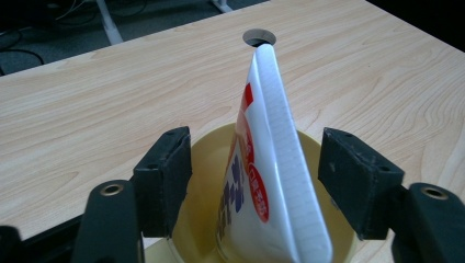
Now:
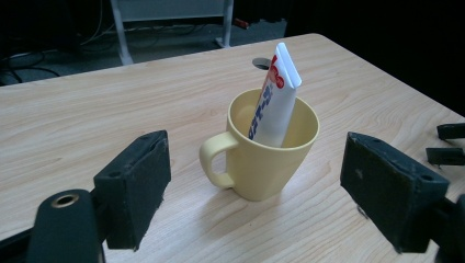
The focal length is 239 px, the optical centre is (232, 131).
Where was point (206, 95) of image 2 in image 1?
[175, 99]
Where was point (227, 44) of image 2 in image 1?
[224, 3]
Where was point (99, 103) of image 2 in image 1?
[15, 128]
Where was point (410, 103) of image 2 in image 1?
out of view
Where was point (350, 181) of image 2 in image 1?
on the gripper
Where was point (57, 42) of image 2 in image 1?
[29, 17]
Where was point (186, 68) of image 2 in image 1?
[149, 56]
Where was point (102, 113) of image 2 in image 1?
[18, 145]
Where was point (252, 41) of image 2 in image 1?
out of view
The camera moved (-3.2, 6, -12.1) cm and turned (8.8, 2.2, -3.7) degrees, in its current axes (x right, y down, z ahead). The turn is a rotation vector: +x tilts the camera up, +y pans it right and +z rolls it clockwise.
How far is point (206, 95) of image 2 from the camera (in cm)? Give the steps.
In image 1: (175, 99)
Lens distortion: small
Without the rotation = (175, 99) rotated by (-8.8, -2.2, 3.7) degrees = (167, 132)
Shift in x = 167 − 206 = -39 px
Pixels from centre = 167 − 232 = -65 px
Depth = (focal length × move right − pixels from centre × move ahead) ÷ shift = (239 × (-3.2) − (-65) × (-12.1)) ÷ (-39) = (-764.8 − 786.5) ÷ (-39) = -1551.3 ÷ (-39) = 39.8 cm
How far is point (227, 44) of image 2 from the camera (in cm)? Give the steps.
In image 1: (224, 3)
Lens distortion: small
Without the rotation = (224, 3) rotated by (-8.8, -2.2, 3.7) degrees = (222, 46)
Shift in x = 222 − 227 = -5 px, too small to triangulate
Estimated depth ≈ 185.2 cm
